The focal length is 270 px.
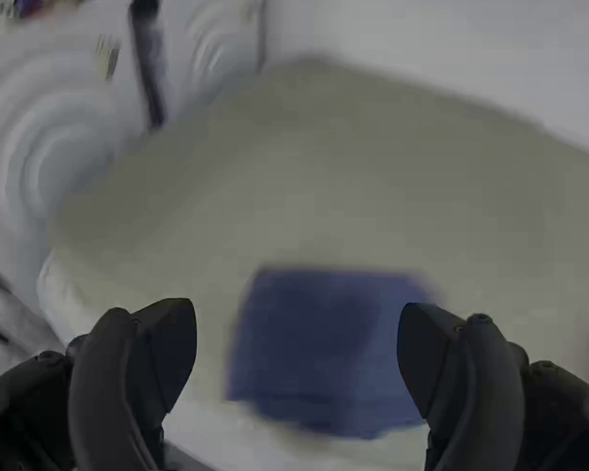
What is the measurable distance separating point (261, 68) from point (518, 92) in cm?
122.7

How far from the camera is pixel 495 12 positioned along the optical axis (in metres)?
0.575

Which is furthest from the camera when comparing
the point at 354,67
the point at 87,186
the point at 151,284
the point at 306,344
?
the point at 354,67

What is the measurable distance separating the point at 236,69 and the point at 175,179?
66.4 centimetres

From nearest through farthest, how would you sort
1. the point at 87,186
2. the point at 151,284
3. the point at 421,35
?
1. the point at 151,284
2. the point at 87,186
3. the point at 421,35

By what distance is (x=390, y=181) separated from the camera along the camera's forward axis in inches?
20.35

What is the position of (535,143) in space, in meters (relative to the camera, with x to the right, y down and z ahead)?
(0.912, -0.299, 0.705)

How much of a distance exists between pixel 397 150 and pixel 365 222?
261mm

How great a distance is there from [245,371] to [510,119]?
1.277 m

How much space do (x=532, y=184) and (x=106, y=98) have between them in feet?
3.654

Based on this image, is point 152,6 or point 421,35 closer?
point 152,6

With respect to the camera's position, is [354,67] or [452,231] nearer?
[452,231]

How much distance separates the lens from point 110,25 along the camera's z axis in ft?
1.282

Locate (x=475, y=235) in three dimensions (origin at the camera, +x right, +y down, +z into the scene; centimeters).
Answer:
(32.9, 1.1, 42.6)

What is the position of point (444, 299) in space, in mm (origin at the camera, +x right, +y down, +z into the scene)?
(215, 101, 352)

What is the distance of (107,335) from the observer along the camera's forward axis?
69 mm

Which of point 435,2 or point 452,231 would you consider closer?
point 452,231

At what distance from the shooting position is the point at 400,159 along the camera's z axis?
0.566 meters

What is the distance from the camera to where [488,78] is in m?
0.779

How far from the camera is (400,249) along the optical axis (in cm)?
41.2

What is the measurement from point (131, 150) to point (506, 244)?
2.843 feet

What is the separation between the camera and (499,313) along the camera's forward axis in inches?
12.94

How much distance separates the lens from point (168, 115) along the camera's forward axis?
0.712 metres
